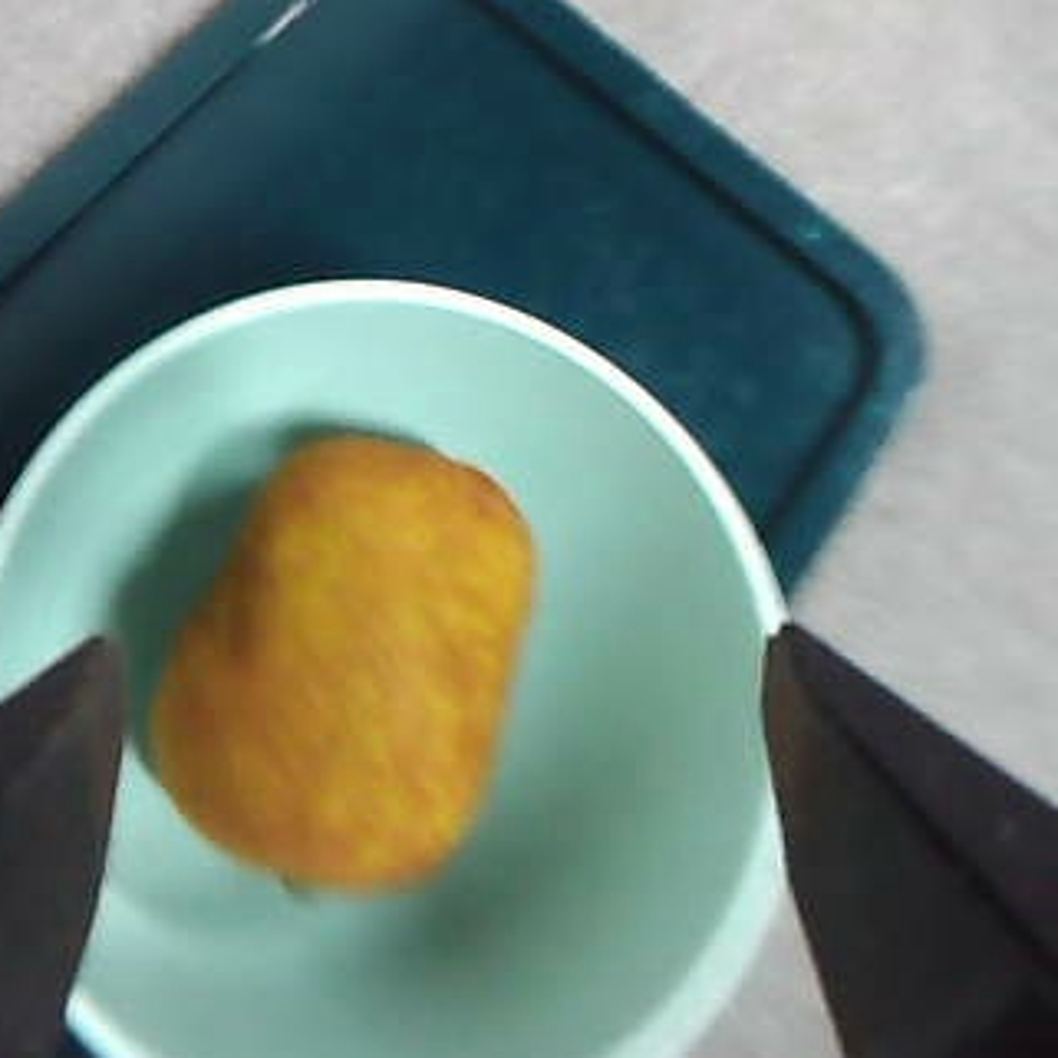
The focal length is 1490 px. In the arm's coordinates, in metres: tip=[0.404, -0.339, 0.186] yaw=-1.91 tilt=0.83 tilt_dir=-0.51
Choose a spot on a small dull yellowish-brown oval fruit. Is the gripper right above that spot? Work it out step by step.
Small dull yellowish-brown oval fruit: at (351, 660)
Where the gripper would land: (320, 840)
Gap right in the image ≈ 0.003 m
Gap up in the image ≈ 0.024 m
Image right, in the arm's axes = (cos(yaw), sin(yaw)) = (cos(-1.91), sin(-1.91)) = (-0.333, -0.943)
Image up, in the arm's axes = (-sin(yaw), cos(yaw)) = (0.943, -0.333)
Move = gap right × image right + gap up × image up = 0.003 × (-0.333, -0.943) + 0.024 × (0.943, -0.333) = (0.022, -0.011) m
New position = tip + move = (0.404, -0.339) + (0.022, -0.011) = (0.426, -0.350) m
Length of the move = √(0.022² + (-0.011)²) = 0.025 m
Lined up (within 0.02 m)? 0.025 ≥ 0.02, so no
